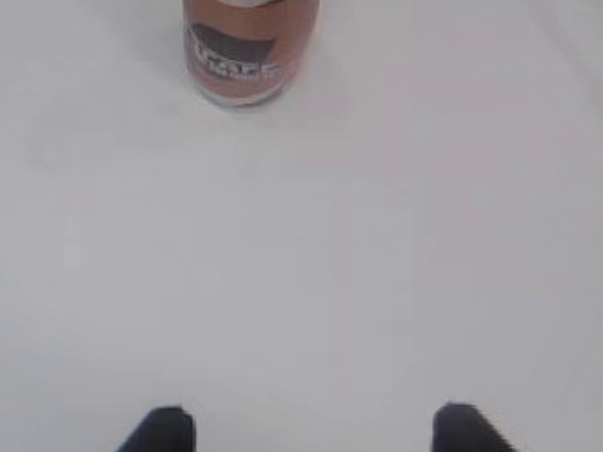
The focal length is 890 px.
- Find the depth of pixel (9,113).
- roughly 42.9 centimetres
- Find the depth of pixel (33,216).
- roughly 42.3 centimetres
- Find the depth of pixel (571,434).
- roughly 43.5 centimetres
